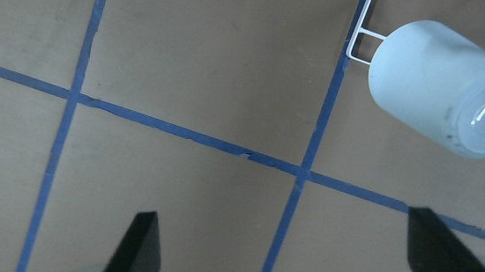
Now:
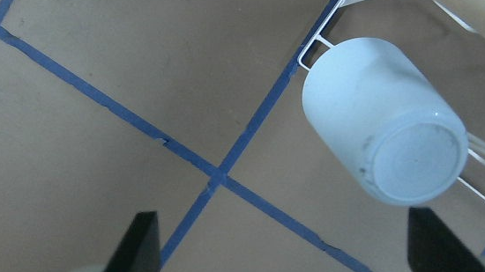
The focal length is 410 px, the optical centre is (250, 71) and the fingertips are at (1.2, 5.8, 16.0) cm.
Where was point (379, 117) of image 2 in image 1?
[452, 90]
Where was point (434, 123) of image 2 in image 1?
out of view
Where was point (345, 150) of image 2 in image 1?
[429, 124]
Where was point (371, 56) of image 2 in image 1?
[425, 39]
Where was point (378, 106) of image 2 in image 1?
[448, 81]
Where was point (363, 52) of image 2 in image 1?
[417, 37]
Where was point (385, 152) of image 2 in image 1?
[466, 117]
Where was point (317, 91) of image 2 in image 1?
[385, 79]
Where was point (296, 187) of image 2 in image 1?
[374, 165]
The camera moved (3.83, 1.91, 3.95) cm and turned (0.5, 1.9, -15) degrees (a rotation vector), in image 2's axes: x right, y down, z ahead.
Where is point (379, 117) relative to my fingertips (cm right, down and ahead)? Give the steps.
In image 1: (452, 90)
Lens distortion: small
Corrected for the turn = (452, 90) rotated by (-0.5, -1.9, 15) degrees = (424, 142)
Shift in x = 424 - 379 = 45 px
Pixels from centre = 424 - 250 = 174 px
Depth = (focal length * move right - pixels from centre * move ahead) / shift = (410 * 3.83 - 174 * 3.95) / 45 = (1570.3 - 687.3) / 45 = 883 / 45 = 19.6 cm
Right of the camera = (x - centre x) * depth / focal length = (379 - 250) * 19.6 / 410 = 6.2 cm
Down from the camera = (y - centre y) * depth / focal length = (117 - 71) * 19.6 / 410 = 2.2 cm
From the fingertips = (right, down, depth) - fingertips = (6.2, 2.2, 19.6) - (1.2, 5.8, 16.0) = (5.0, -3.6, 3.6) cm
Would closing now pinch that exact spot? no
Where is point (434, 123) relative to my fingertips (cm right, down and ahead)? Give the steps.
In image 1: out of view, so can't triangulate
Estimated depth: about 19.5 cm
Right of the camera = (x - centre x) * depth / focal length = (434 - 250) * 19.5 / 410 = 8.8 cm
Down from the camera = (y - centre y) * depth / focal length = (123 - 71) * 19.5 / 410 = 2.5 cm
From the fingertips = (right, down, depth) - fingertips = (8.8, 2.5, 19.5) - (1.2, 5.8, 16.0) = (7.6, -3.3, 3.5) cm
Would closing now pinch that exact spot? no
